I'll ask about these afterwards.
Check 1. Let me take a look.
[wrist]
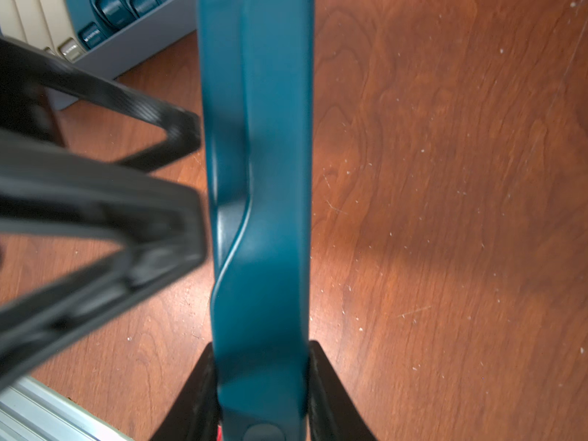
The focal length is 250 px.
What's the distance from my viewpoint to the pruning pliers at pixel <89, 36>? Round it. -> approx. 8 inches
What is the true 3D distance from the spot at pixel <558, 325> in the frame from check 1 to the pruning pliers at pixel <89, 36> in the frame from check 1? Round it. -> approx. 17 inches
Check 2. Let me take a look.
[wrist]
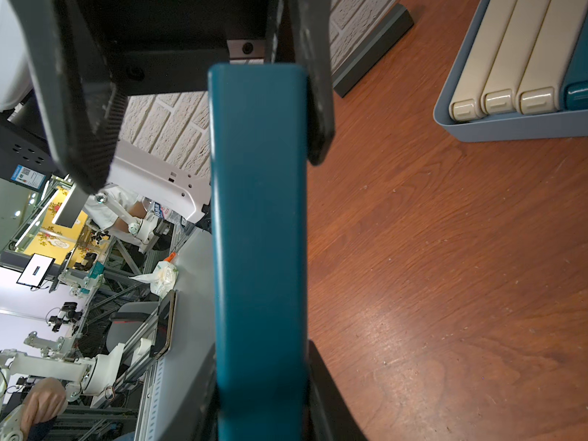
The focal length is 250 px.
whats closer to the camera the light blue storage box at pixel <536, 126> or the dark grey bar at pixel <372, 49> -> the light blue storage box
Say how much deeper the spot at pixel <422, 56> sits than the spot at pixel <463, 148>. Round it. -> approx. 4 inches
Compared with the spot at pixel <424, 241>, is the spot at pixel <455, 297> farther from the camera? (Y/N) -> N
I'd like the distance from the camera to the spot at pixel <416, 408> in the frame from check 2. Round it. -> approx. 9 inches
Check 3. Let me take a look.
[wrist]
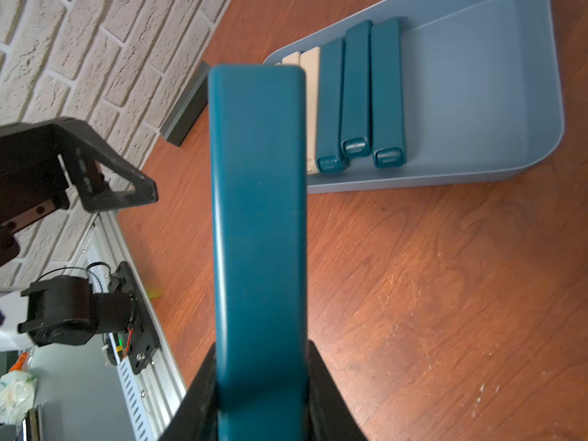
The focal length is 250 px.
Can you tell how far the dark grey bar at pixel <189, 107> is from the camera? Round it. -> approx. 18 inches
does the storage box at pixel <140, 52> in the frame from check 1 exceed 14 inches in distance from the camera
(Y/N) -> N
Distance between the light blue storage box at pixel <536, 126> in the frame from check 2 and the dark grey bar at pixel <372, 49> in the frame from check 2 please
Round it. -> approx. 12 inches
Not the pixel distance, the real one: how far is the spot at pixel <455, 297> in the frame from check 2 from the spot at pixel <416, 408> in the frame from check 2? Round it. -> approx. 4 inches
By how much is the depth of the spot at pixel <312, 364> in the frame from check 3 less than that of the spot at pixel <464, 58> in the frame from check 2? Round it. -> 8 inches
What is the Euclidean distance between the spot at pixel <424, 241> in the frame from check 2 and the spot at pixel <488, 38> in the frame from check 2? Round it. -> approx. 8 inches
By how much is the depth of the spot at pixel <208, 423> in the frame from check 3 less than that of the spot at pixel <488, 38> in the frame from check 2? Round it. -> 8 inches
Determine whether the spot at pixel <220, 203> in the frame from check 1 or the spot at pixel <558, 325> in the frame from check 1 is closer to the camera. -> the spot at pixel <220, 203> in the frame from check 1
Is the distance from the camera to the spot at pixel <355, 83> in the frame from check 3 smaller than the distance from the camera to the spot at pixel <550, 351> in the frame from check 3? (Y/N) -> N
